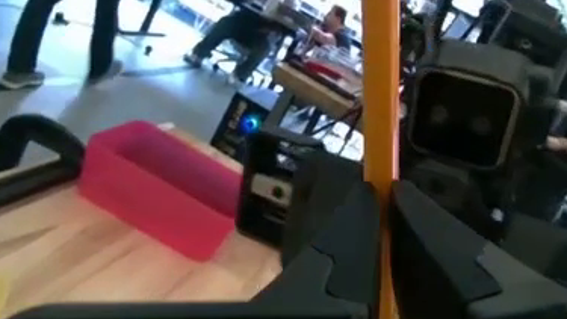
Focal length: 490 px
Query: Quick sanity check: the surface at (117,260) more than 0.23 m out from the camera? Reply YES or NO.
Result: YES
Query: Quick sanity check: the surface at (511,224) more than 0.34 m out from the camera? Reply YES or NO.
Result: NO
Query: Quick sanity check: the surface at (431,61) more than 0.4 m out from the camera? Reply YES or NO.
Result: NO
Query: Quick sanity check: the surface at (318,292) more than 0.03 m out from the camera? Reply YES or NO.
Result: YES
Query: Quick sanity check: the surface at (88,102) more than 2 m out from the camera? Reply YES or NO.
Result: YES
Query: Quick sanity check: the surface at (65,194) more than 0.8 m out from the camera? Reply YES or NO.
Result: NO
